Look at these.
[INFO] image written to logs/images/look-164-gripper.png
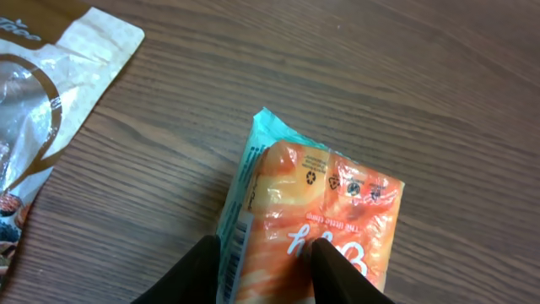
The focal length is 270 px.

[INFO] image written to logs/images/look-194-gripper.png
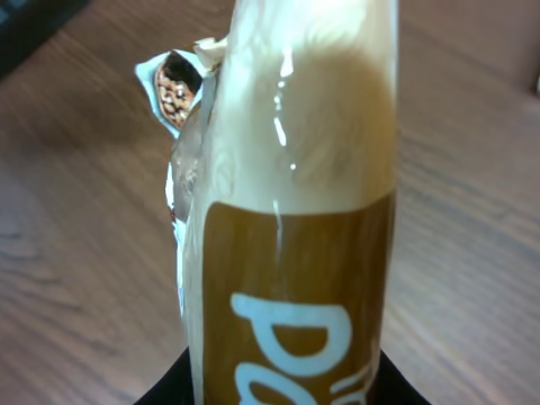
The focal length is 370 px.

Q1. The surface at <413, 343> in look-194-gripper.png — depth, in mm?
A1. 241mm

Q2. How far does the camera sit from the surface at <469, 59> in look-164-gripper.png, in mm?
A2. 315mm

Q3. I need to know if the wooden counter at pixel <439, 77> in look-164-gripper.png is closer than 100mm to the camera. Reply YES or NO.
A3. NO

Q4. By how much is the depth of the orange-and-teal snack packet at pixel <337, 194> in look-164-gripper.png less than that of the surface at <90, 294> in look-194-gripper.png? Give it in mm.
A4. 200mm

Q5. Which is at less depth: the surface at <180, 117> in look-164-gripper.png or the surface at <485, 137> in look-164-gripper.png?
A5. the surface at <180, 117> in look-164-gripper.png

